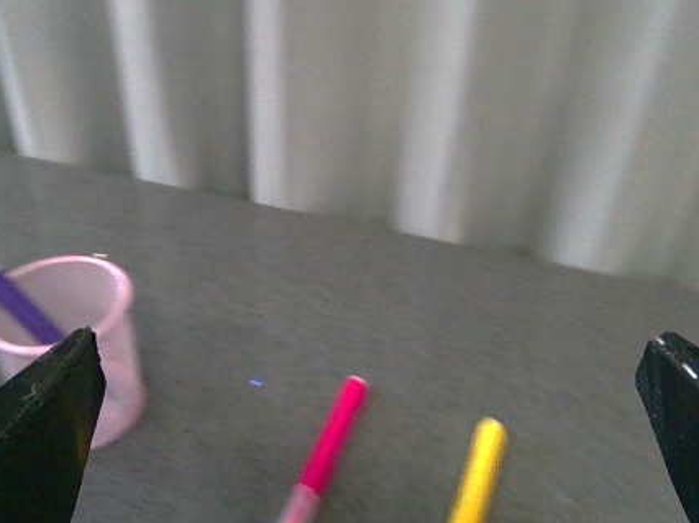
If you use the cup at pixel column 82, row 291 as a reference, is the pink pen at pixel column 304, row 500 on the left or the right in the photo?
=> right
Toward the pink pen at pixel column 304, row 500, does the cup at pixel column 82, row 291 need to move up or down in the image?
=> down
